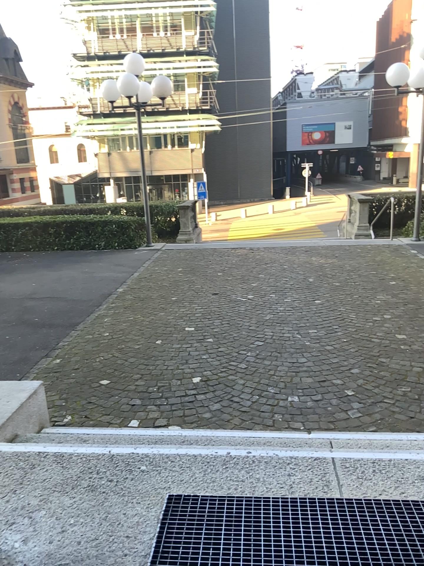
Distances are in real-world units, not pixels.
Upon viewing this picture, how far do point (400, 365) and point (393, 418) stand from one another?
3.32 feet

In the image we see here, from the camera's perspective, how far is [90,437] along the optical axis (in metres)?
2.71

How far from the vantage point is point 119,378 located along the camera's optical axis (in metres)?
4.31

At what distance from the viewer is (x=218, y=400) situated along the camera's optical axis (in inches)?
151

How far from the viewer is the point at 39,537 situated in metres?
1.96

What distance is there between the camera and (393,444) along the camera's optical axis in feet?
8.25

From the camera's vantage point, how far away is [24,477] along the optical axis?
234cm

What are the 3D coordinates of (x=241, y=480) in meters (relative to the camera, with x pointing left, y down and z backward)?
(-0.14, 0.97, -2.25)

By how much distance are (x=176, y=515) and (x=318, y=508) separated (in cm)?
61

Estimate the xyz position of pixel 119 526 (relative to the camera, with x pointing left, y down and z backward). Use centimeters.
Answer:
(39, 106, -199)

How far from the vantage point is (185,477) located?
229cm

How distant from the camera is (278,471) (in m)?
2.31

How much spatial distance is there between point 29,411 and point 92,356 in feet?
5.52

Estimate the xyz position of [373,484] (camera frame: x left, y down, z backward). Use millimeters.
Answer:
(-750, 958, -2166)

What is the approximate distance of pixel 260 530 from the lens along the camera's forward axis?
1.91 m

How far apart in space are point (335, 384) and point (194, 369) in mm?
1300
